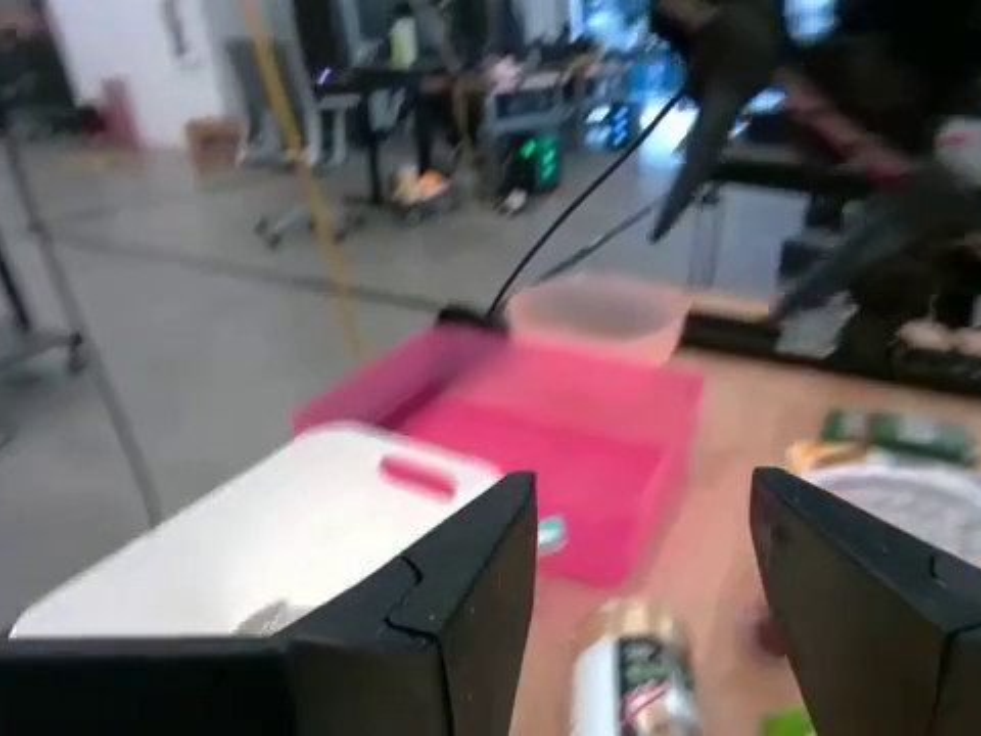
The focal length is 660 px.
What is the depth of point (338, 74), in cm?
389.3
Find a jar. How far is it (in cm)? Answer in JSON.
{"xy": [622, 685], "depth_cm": 27.6}
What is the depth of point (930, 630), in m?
0.060
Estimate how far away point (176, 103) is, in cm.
531.1
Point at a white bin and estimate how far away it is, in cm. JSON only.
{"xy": [268, 536], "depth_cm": 37.3}
